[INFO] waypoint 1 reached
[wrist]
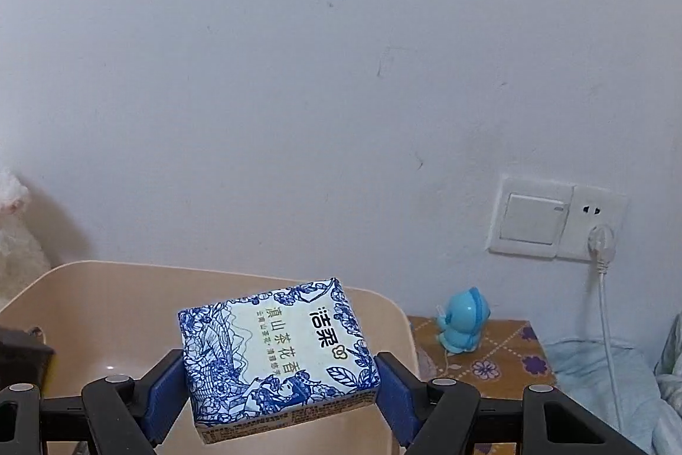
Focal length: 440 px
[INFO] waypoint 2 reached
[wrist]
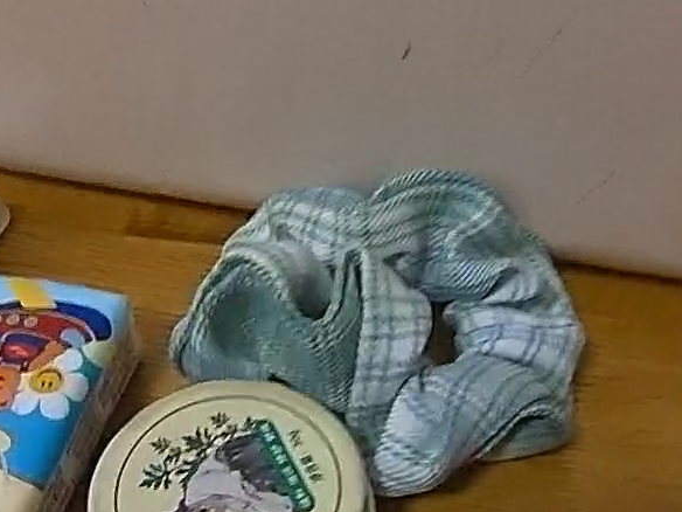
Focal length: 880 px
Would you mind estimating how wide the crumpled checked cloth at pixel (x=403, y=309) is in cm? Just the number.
8.2
